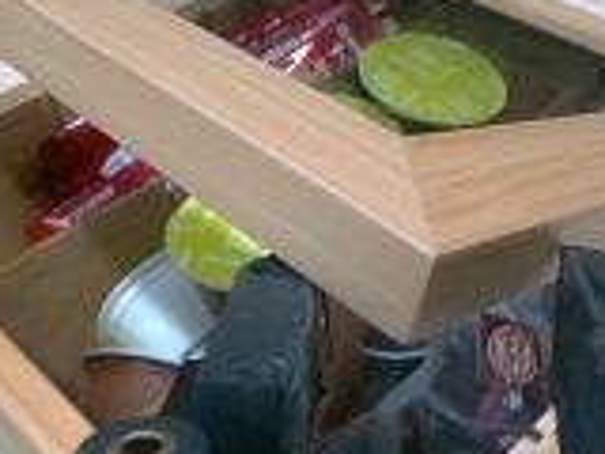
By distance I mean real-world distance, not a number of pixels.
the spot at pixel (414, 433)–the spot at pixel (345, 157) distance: 135 mm
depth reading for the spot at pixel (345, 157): 98 mm
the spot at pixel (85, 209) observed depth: 259 mm
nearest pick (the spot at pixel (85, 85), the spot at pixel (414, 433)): the spot at pixel (85, 85)
